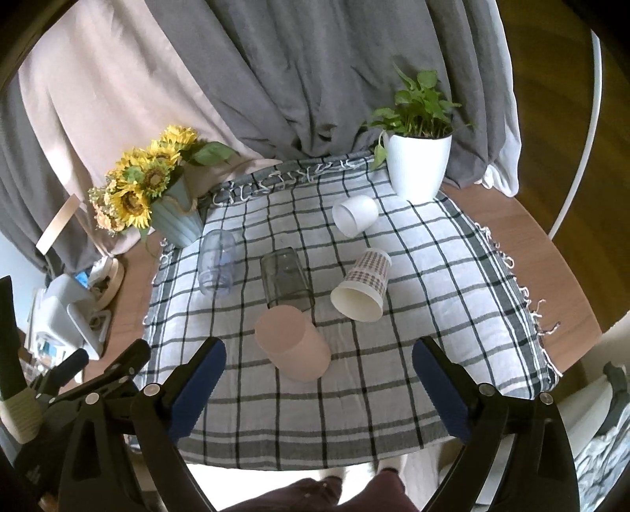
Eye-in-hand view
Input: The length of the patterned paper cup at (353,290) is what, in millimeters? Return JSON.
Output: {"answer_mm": 101}
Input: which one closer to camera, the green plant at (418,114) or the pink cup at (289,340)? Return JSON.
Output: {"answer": "pink cup"}
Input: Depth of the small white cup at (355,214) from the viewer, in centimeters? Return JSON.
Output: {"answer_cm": 40.1}
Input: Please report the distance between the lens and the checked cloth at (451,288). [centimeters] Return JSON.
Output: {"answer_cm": 34.3}
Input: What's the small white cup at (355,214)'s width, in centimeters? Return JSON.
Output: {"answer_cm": 8.7}
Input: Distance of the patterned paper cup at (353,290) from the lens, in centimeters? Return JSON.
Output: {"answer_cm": 32.2}
